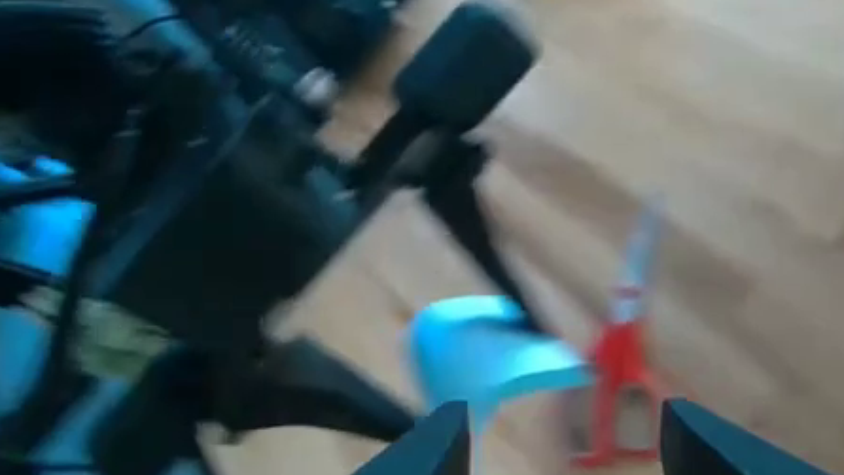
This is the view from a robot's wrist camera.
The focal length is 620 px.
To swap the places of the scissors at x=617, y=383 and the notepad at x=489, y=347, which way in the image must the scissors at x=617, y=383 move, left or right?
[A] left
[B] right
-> A
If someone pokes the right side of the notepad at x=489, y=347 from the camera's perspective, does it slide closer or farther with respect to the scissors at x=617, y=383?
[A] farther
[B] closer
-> A
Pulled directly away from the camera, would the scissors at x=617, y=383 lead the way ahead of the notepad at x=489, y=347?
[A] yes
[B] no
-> A
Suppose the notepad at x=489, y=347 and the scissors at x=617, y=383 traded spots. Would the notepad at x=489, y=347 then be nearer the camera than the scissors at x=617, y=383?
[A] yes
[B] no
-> B
